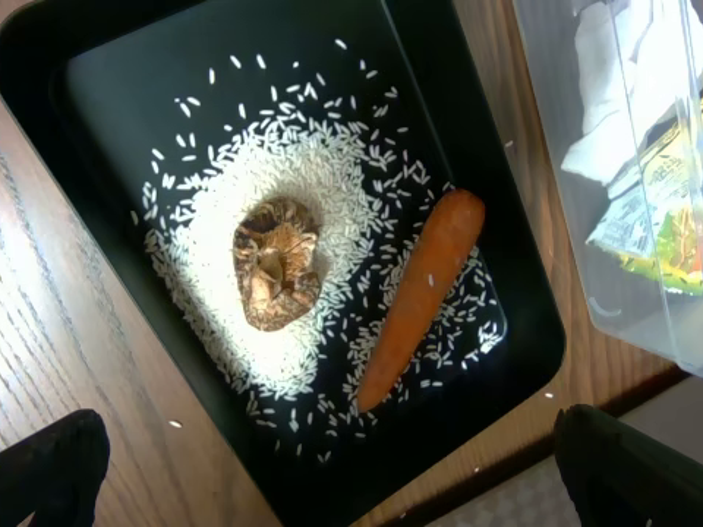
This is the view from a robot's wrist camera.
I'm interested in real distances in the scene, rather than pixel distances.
* **dist the spot at pixel column 305, row 397 to the spot at pixel column 293, row 376:** 1.5 cm.
* **the spot at pixel column 305, row 397 camera range:** 26.9 cm.
* **the spot at pixel column 456, row 111 vs the spot at pixel column 22, row 457 closest:** The spot at pixel column 22, row 457.
